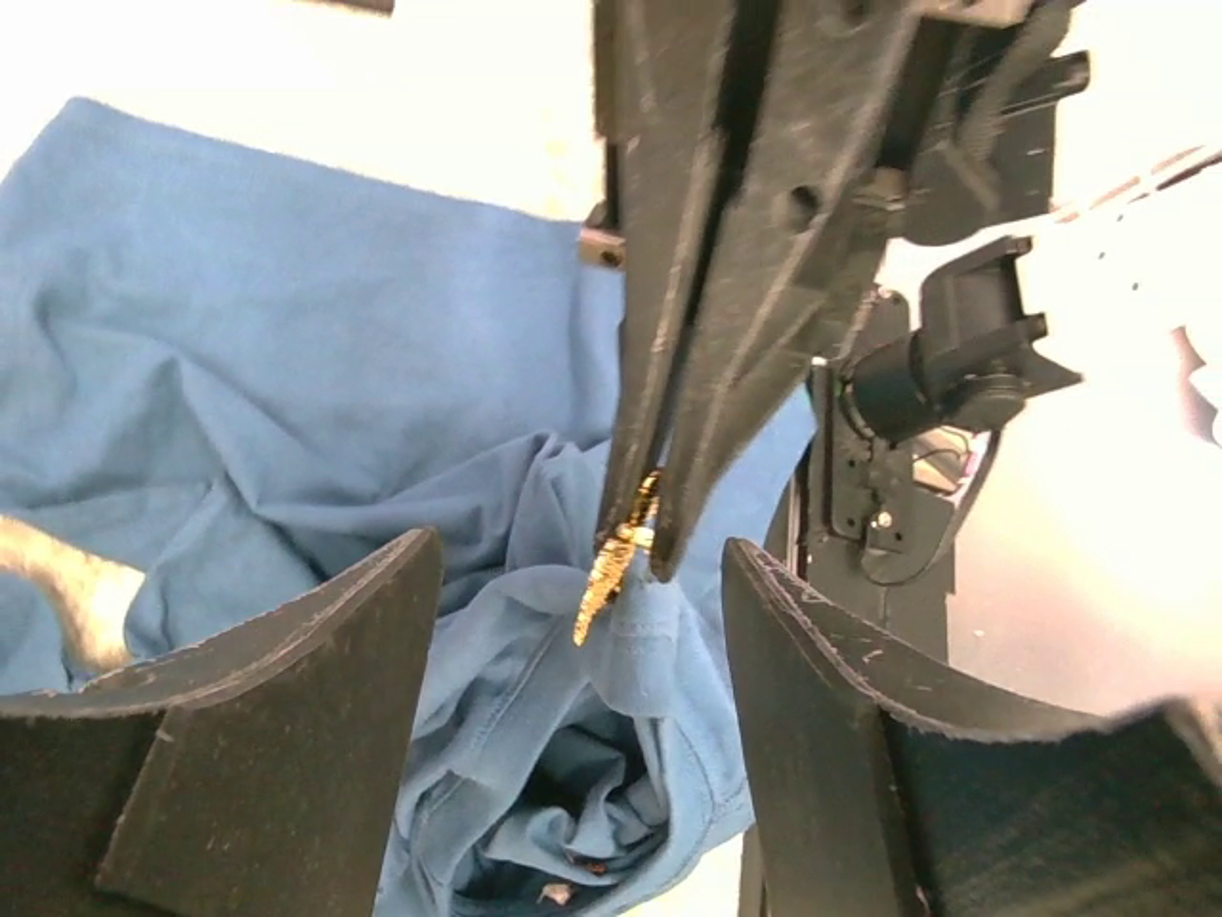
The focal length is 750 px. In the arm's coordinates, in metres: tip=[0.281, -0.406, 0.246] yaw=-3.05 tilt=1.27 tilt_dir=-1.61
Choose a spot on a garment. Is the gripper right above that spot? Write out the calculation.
Garment: at (277, 363)
Where the gripper would land: (401, 657)
Error right in the image: about -0.073 m
Error up in the image: about 0.129 m
Image right, in the arm's axes = (cos(yaw), sin(yaw)) = (cos(-3.05), sin(-3.05)) = (-0.996, -0.091)
Image up, in the arm's axes = (-sin(yaw), cos(yaw)) = (0.091, -0.996)
Move = error right * image right + error up * image up = -0.073 * (-0.996, -0.091) + 0.129 * (0.091, -0.996) = (0.084, -0.122) m
Target = tip + move = (0.281, -0.406) + (0.084, -0.122) = (0.365, -0.528) m
Distance to move = sqrt(0.084^2 + (-0.122)^2) = 0.148 m
Lined up (within 0.02 m)? 0.148 >= 0.02, so no
